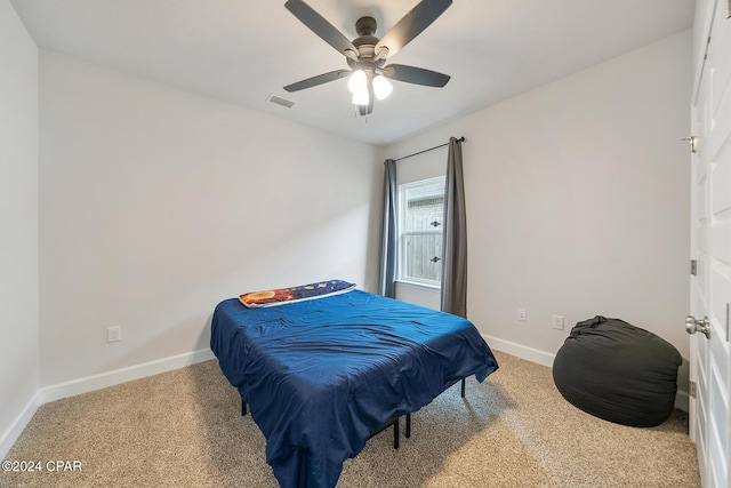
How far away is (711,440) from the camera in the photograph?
3.49 ft

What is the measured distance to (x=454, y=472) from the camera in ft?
4.66

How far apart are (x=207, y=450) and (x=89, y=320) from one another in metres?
1.49

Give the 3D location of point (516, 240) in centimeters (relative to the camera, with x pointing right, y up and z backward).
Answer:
(143, 3, -275)

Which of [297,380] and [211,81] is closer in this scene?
[297,380]

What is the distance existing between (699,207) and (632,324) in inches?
39.5

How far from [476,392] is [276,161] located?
2857 millimetres

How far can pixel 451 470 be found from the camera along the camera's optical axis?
144cm

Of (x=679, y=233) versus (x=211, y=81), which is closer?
(x=679, y=233)

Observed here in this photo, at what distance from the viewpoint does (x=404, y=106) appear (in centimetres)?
292

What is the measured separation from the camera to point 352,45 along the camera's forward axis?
159 centimetres

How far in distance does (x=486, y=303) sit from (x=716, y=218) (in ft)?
6.86

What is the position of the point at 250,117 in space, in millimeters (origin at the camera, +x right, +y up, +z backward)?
(-1169, 1291, -2951)

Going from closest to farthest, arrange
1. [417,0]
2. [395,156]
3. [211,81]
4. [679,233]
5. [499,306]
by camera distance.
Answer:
[417,0] < [679,233] < [211,81] < [499,306] < [395,156]

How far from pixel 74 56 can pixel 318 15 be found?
2.05 meters

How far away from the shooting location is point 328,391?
1199 mm

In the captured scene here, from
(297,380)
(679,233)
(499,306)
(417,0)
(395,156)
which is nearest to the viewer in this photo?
(297,380)

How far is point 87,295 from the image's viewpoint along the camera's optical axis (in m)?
2.19

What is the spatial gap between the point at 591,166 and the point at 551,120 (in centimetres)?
53

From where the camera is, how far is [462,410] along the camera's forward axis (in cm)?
193

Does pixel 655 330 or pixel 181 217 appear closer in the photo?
pixel 655 330

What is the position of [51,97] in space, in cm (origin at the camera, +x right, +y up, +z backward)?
(-222, 103, -205)

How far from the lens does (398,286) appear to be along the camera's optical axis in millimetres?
3986
